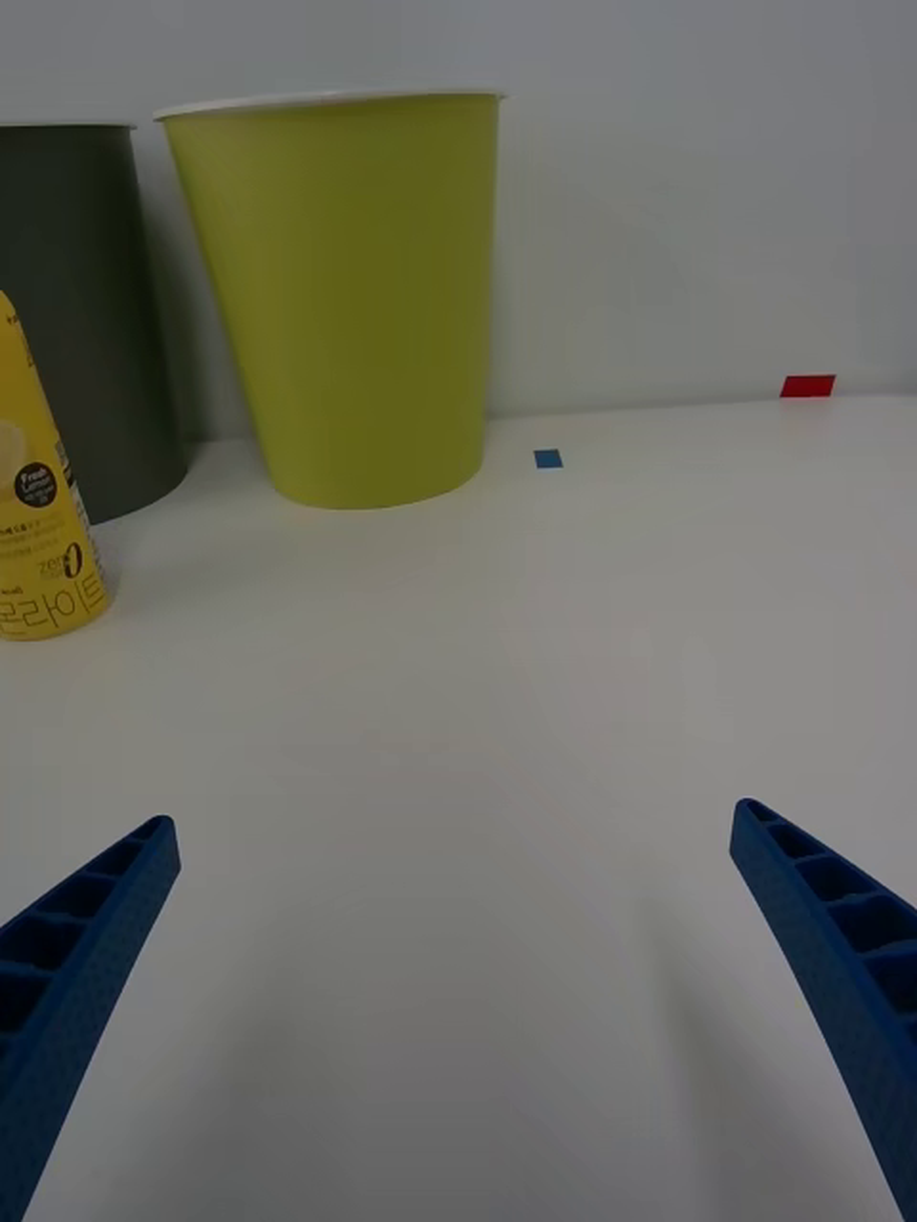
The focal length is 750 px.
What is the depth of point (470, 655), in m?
0.349
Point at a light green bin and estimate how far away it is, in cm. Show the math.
Location: (356, 289)
Endpoints: (327, 94), (347, 508)
Size in pixels = sqrt((347 - 327)**2 + (508 - 94)**2) = 414 px
Physical size ~ 22.8 cm
Depth = focal length * physical size / size in pixels = 750 * 22.8 / 414 = 41.3 cm
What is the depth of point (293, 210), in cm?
39.0
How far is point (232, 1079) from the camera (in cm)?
19.4
